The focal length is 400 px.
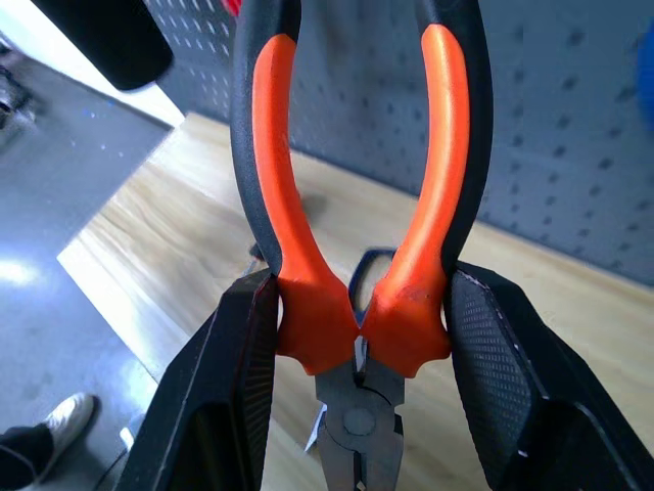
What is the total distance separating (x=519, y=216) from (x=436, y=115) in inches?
11.61

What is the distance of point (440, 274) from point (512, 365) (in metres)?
0.027

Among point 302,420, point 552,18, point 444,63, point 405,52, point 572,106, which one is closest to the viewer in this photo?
point 444,63

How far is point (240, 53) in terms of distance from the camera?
0.278ft

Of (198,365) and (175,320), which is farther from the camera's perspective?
(175,320)

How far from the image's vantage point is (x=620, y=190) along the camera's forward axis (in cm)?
25.7

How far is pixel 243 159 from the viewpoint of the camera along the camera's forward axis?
0.282 ft

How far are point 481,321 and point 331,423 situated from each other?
0.046 m

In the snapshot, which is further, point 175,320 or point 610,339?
point 175,320

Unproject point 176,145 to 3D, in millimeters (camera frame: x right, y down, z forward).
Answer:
(-216, -143, 589)

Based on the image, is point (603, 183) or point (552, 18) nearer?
point (552, 18)

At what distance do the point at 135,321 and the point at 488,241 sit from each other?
0.373 m

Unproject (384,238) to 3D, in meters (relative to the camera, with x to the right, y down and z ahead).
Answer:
(0.056, -0.005, 0.370)

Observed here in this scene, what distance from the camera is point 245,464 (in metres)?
0.064

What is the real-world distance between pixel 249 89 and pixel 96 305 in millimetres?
491

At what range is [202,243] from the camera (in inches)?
18.15

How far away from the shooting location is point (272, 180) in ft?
0.278

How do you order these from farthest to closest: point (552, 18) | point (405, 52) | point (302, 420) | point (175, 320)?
point (175, 320) > point (302, 420) > point (405, 52) > point (552, 18)

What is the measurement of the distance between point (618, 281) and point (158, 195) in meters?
0.512

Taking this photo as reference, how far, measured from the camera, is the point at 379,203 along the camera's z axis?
1.276ft

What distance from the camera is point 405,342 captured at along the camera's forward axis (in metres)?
0.090

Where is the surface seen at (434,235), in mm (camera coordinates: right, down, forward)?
(24, -2, 86)

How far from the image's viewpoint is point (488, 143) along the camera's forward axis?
8.8cm
